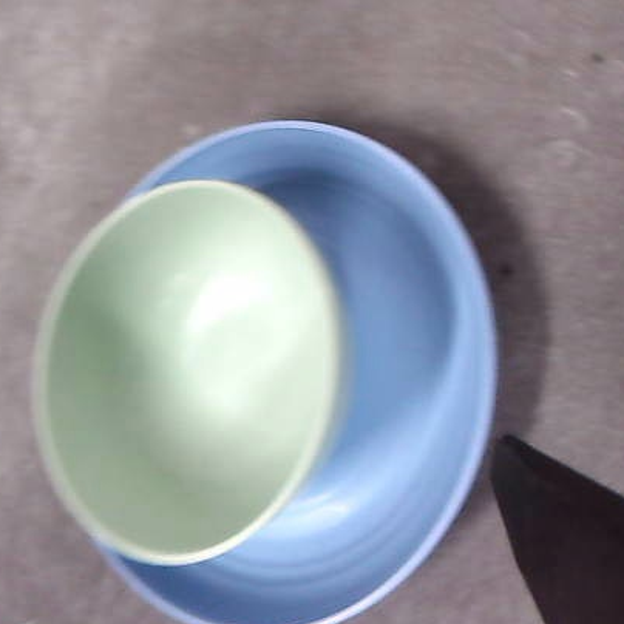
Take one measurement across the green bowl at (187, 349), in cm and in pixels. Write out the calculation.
Physical size ≈ 14.0 cm
Edge pixels: (187, 183), (187, 562)
Size in the image = 562 - 183 = 379 px
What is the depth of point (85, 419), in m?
0.30
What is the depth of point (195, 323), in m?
0.32
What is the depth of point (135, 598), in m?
0.32
